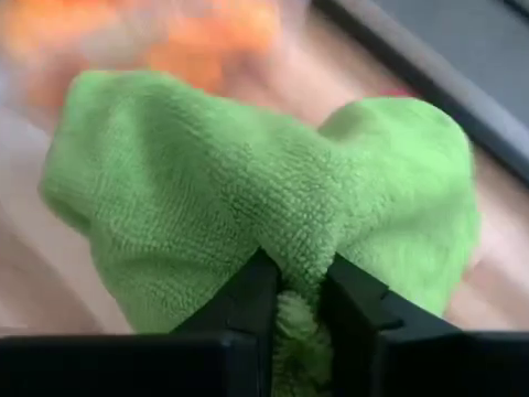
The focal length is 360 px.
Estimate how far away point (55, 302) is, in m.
0.268
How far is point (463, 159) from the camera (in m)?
0.125
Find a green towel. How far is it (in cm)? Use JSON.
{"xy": [268, 210], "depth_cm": 9.1}
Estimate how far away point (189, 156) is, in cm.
10.7
